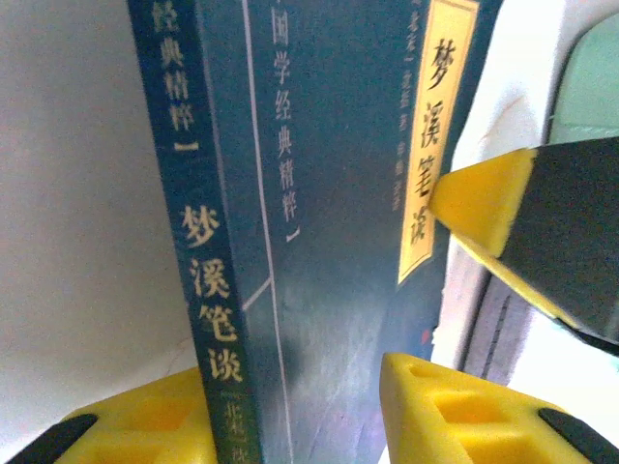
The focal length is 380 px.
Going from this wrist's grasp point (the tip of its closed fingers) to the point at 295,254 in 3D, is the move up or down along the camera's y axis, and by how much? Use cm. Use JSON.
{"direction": "up", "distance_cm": 3.1}

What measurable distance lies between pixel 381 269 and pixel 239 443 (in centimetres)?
6.4

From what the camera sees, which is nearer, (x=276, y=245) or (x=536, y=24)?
(x=276, y=245)

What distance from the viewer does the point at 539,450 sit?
5.5 cm

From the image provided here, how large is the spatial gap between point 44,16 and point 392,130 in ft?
0.250

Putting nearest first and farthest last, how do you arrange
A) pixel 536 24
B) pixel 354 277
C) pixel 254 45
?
pixel 254 45, pixel 354 277, pixel 536 24

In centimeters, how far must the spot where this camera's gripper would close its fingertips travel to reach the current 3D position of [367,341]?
2.5

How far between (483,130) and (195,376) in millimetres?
168

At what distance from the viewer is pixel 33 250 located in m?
0.074

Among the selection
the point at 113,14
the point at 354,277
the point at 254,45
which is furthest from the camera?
the point at 354,277

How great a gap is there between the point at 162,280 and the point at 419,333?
115 mm

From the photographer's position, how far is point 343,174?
8.2 centimetres

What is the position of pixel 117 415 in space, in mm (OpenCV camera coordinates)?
(-33, 31, 64)

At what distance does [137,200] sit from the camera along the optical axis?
0.085 metres

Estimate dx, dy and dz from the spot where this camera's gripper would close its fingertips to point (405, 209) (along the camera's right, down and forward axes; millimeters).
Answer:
(29, -42, 27)

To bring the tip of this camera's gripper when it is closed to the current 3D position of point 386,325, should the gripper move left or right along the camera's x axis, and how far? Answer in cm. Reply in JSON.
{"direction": "right", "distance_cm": 2.4}

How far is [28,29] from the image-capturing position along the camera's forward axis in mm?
64

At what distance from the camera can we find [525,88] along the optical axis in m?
0.201

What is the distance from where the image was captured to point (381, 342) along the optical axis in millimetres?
126

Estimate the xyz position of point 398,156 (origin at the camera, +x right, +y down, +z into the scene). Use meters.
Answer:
(0.025, -0.021, 0.107)

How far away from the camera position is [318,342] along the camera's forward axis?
0.084 metres

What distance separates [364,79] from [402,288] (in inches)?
3.08

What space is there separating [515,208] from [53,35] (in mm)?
118

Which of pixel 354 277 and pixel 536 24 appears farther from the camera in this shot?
pixel 536 24

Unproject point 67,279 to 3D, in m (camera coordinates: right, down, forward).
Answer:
(-0.051, 0.010, 0.080)

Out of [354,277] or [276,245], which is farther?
[354,277]

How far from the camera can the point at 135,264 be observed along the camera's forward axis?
0.089 m
